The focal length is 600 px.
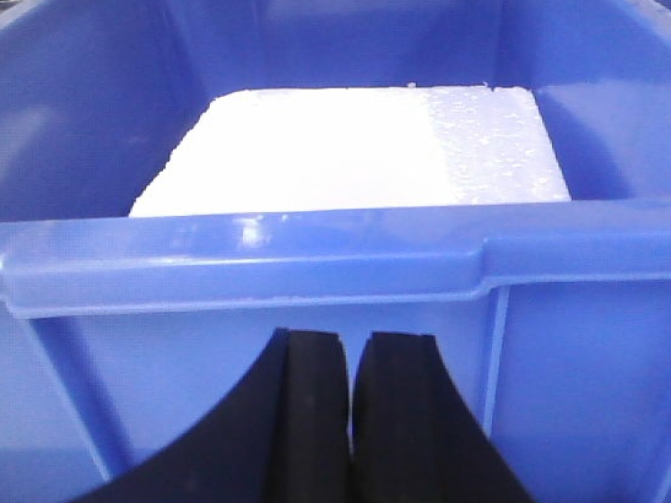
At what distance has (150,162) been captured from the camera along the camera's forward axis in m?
0.490

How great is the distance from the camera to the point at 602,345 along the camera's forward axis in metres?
0.188

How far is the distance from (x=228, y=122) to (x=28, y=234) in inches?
11.52

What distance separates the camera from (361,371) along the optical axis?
4.11 inches

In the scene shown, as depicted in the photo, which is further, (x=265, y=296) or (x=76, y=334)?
(x=76, y=334)

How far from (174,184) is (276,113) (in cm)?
10.8

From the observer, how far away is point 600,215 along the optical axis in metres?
0.149

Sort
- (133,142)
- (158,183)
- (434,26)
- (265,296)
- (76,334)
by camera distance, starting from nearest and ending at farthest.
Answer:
(265,296) → (76,334) → (158,183) → (133,142) → (434,26)

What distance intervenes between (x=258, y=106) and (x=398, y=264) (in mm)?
354

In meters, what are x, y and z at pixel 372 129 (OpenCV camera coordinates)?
(0.025, -0.082, 0.406)

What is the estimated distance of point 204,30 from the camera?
22.23 inches

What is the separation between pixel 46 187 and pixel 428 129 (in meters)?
0.235

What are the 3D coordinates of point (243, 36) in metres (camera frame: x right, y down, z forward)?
(-0.087, -0.204, 0.573)

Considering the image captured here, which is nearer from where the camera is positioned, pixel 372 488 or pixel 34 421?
pixel 372 488

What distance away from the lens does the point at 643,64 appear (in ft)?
0.885

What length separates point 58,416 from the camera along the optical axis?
0.208 meters

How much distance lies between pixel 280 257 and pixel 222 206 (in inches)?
8.81

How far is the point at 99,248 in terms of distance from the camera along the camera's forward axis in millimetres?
144

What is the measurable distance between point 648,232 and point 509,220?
3.3 centimetres

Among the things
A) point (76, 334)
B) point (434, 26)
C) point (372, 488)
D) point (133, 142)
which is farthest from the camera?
point (434, 26)

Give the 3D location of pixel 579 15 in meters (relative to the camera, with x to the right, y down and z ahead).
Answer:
(0.143, -0.139, 0.357)

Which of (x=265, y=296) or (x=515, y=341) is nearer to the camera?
(x=265, y=296)

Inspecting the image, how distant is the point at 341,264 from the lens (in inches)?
4.81
